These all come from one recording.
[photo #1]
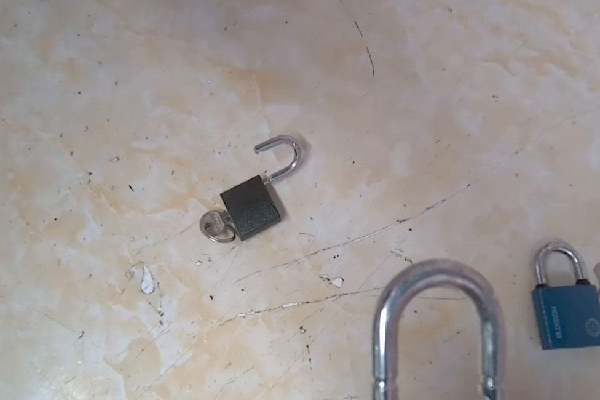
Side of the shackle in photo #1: right.
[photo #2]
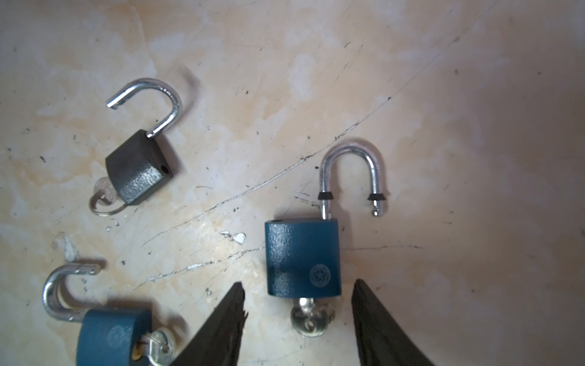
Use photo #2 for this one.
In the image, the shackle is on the left.
